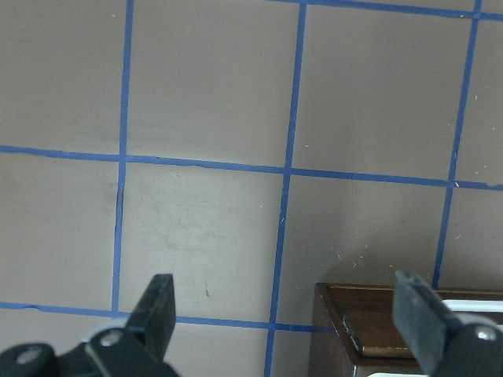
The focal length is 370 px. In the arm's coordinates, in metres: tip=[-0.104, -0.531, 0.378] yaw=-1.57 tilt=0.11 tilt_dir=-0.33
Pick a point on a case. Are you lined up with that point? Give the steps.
Case: pixel (377, 331)
Spot straight below the gripper: (262, 188)
Error right in the picture ~ 0.120 m
Error up in the picture ~ -0.145 m
Picture right, in the arm's axes = (cos(yaw), sin(yaw)) = (cos(-1.57), sin(-1.57)) = (0.001, -1.000)
Picture up, in the arm's axes = (-sin(yaw), cos(yaw)) = (1.000, 0.001)
Move = error right * picture right + error up * picture up = 0.120 * (0.001, -1.000) + (-0.145) * (1.000, 0.001) = (-0.145, -0.120) m
Goal = tip + move = (-0.104, -0.531) + (-0.145, -0.120) = (-0.249, -0.651) m
Length of the move = sqrt((-0.145)**2 + (-0.120)**2) = 0.188 m
Lined up (within 0.02 m)? 0.188 >= 0.02, so no
